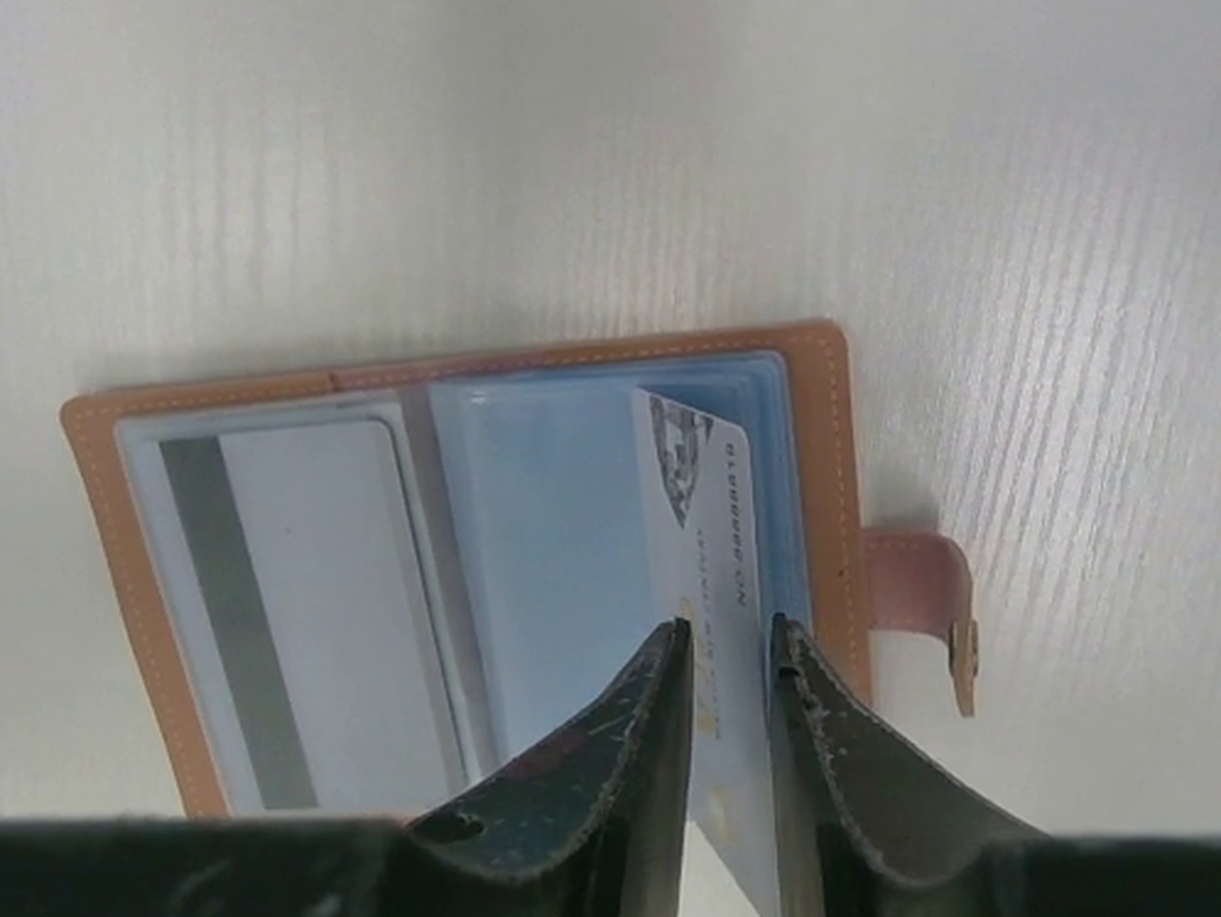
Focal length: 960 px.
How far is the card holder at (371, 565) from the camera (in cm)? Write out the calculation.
Real size ≈ 15.9 cm
Opposite edges: (123, 615), (865, 538)
Apparent size = √((865 − 123)² + (615 − 538)²) = 746 px
Distance from the camera = focal length × real size ÷ apparent size = 960 × 15.9 ÷ 746 = 20.5 cm
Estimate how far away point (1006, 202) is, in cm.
17.3
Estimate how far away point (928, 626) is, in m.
0.20
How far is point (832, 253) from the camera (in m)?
0.18
